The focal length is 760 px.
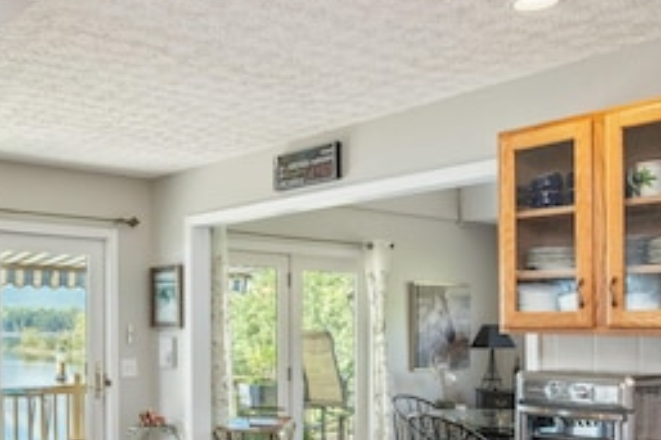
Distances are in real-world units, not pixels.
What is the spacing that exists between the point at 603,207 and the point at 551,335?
66cm

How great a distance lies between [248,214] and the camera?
4.90 metres

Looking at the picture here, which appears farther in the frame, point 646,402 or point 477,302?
point 477,302

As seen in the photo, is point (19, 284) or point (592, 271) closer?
point (592, 271)

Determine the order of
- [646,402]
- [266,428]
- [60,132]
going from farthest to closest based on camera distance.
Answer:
[266,428] > [60,132] > [646,402]

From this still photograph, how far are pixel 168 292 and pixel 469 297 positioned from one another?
11.2 feet

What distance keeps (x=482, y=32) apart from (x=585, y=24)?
339 millimetres

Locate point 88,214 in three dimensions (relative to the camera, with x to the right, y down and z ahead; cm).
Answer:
(-167, -5, 513)

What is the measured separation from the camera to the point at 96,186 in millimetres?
5211

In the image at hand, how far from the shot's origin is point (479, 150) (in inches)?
146

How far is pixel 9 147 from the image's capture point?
4.41 metres

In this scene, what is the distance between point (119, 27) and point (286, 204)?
206 centimetres

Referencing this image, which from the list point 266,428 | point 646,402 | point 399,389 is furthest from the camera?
point 399,389

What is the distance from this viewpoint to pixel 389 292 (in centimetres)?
699

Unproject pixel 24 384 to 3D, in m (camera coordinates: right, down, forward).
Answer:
(-2.01, 1.07, 4.67)

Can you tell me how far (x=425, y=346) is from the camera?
282 inches

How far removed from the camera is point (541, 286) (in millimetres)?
3117

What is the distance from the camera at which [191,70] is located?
3269 millimetres

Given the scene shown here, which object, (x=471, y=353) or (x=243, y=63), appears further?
(x=471, y=353)

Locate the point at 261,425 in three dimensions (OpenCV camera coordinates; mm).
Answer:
(-480, 1436, 5201)

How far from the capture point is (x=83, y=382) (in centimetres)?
501

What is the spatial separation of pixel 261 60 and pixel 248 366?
3.41m

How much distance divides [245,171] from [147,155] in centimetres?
62
